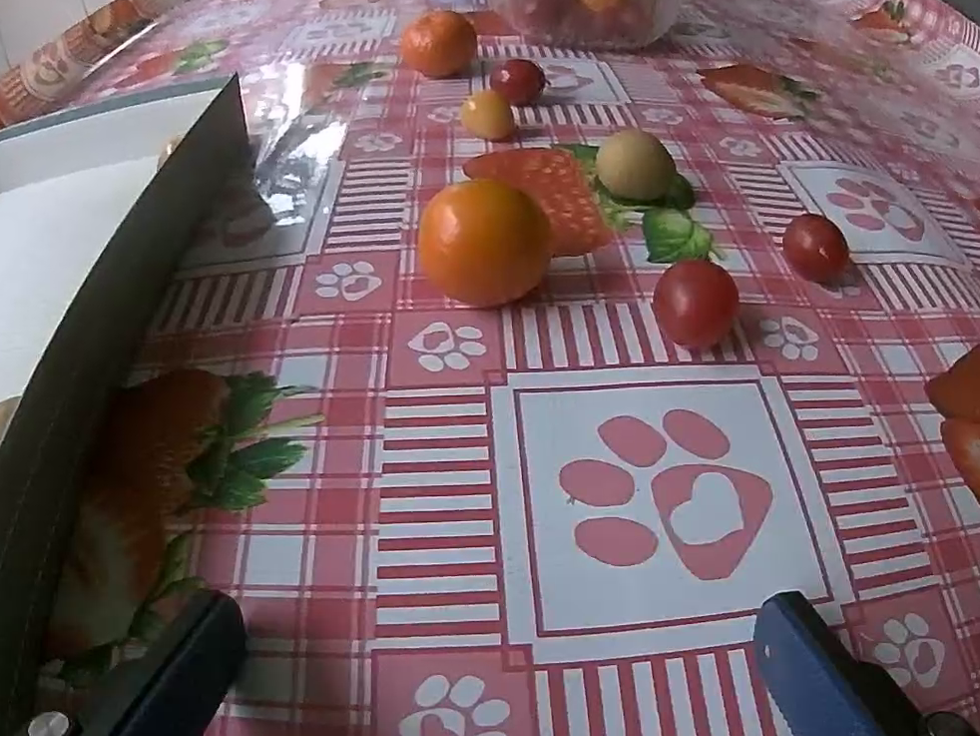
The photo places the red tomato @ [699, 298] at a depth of 149 millimetres.
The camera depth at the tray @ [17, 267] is 191 millimetres.
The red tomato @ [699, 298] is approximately 22 millimetres in width.
